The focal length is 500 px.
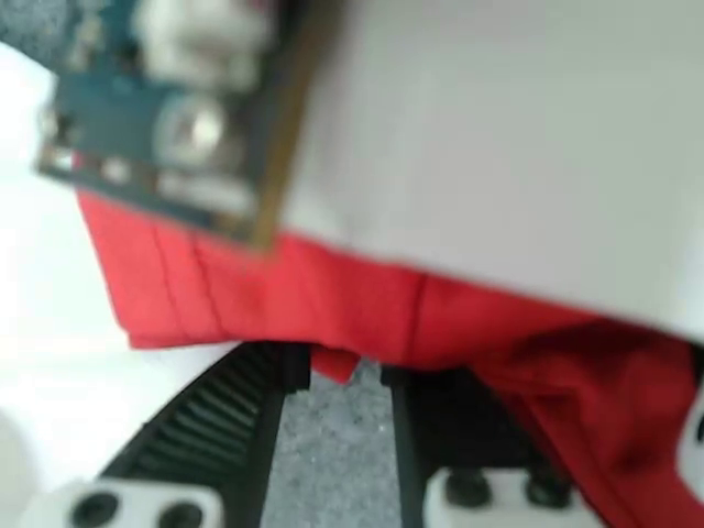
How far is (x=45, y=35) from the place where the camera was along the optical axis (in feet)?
0.435

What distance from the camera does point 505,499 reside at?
0.246 ft

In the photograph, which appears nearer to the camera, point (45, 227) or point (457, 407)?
point (457, 407)

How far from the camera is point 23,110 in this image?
0.135 meters

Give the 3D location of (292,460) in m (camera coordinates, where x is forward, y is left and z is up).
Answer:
(0.143, 0.017, -0.056)

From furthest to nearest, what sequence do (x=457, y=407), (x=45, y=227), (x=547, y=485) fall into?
(x=45, y=227) > (x=457, y=407) > (x=547, y=485)

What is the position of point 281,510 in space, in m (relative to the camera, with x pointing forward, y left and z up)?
(0.145, 0.020, -0.071)

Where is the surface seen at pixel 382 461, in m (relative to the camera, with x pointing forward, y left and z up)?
(0.140, -0.009, -0.055)

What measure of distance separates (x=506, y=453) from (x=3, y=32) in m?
0.161

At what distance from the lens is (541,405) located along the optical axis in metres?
0.125

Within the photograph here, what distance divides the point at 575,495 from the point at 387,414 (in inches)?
2.63

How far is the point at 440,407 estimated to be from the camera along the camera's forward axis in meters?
0.101

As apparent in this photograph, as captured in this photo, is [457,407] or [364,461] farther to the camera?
[364,461]

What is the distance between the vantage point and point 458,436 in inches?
3.63

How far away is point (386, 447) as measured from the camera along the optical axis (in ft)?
0.457

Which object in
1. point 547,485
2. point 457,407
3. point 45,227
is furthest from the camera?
point 45,227

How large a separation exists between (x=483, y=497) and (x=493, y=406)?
2.8 cm

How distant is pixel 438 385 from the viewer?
11.0 centimetres

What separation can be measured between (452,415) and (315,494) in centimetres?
6.5

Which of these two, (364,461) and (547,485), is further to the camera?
(364,461)

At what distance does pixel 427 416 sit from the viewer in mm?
99

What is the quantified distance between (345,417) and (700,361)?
0.091m

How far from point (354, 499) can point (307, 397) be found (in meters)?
0.032
